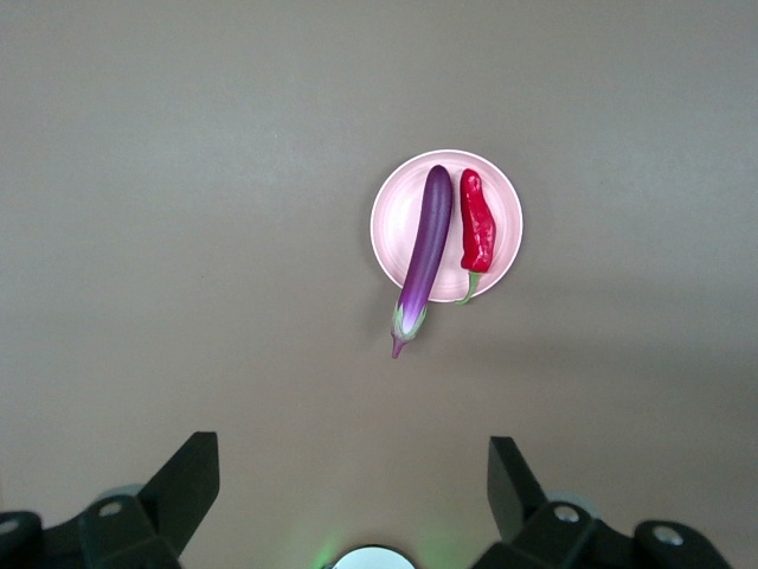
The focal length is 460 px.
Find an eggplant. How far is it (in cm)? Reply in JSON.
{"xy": [426, 243], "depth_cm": 56.8}
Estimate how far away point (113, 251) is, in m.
0.655
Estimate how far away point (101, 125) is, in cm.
62.6
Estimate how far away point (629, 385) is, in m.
0.646
